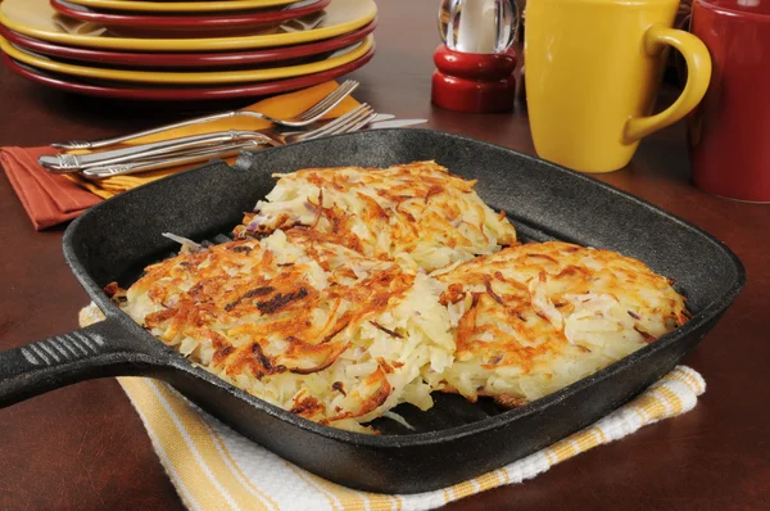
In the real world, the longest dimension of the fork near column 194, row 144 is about 18.3 cm.
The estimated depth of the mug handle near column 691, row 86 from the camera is 77.4 cm.
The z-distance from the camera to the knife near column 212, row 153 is 79.0 cm.
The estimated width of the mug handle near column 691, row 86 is 4.1 cm.
